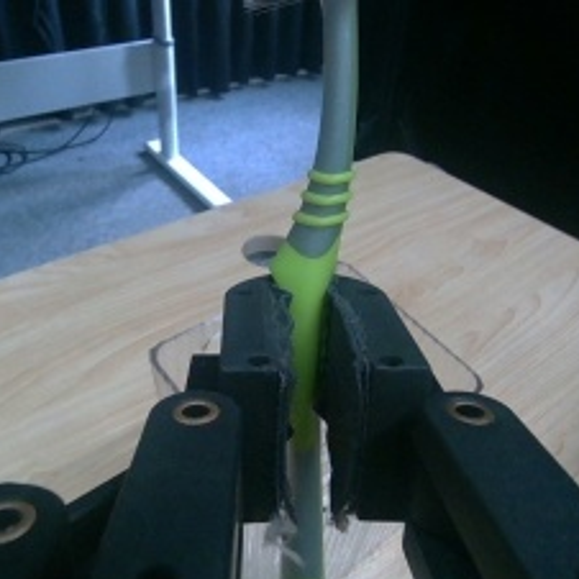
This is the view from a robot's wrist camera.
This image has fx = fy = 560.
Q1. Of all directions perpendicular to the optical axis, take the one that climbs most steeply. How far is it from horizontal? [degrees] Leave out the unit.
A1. 51

